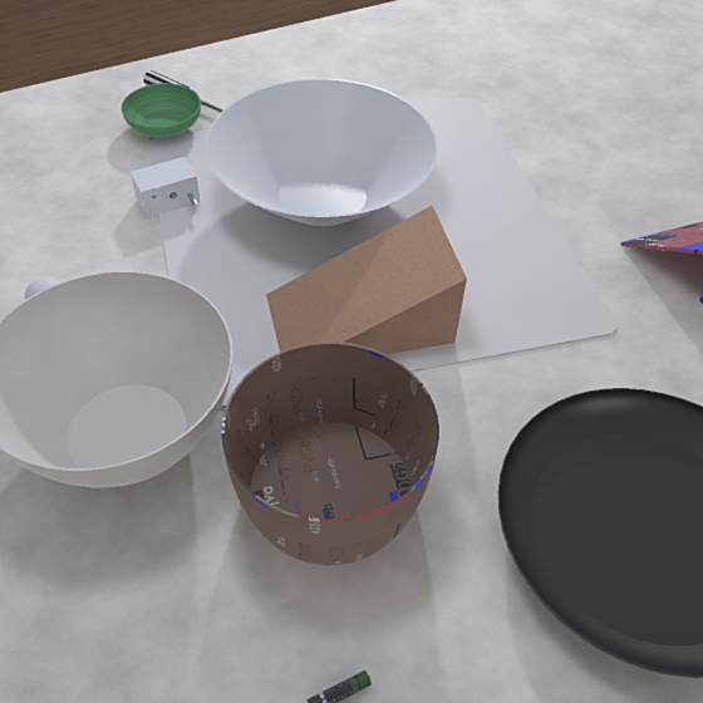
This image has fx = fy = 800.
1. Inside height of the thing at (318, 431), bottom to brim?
0.089 meters
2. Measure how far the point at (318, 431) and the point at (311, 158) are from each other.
0.362 meters
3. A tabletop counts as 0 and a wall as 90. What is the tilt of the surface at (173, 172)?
0°
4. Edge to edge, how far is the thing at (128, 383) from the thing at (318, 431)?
0.005 meters
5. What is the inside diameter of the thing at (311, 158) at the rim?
0.232 meters
